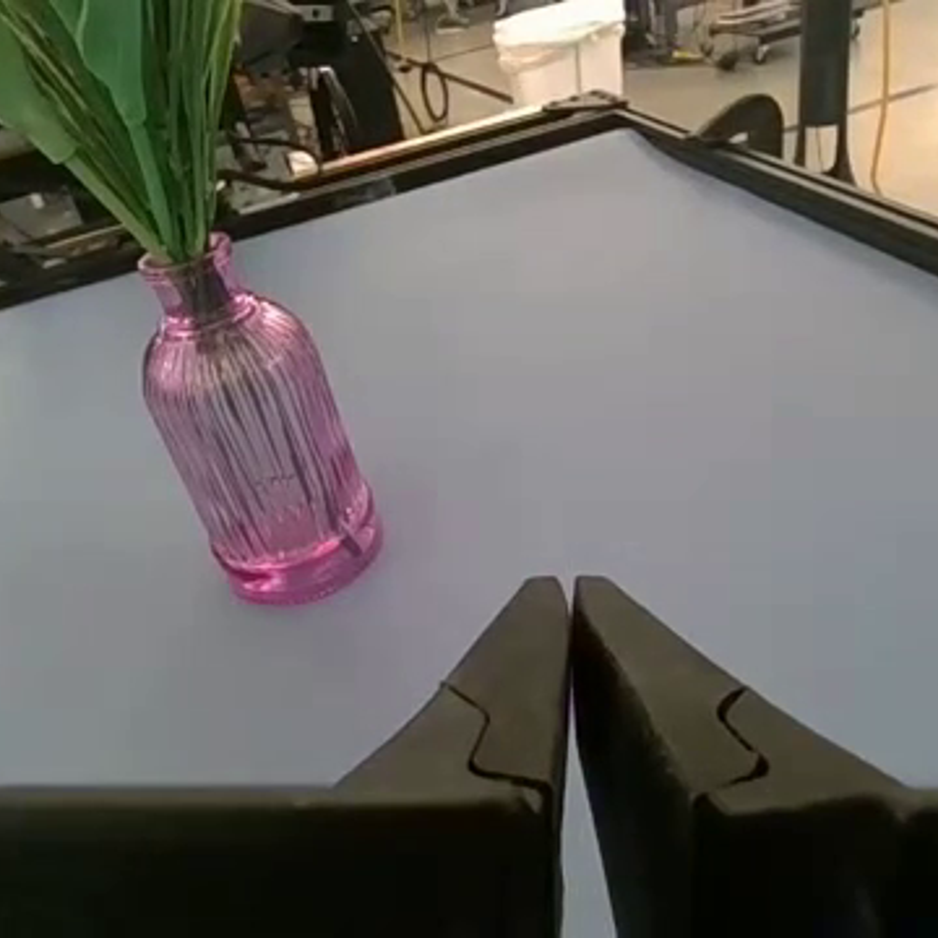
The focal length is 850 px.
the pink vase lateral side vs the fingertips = Left
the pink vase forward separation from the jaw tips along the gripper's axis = 173 millimetres
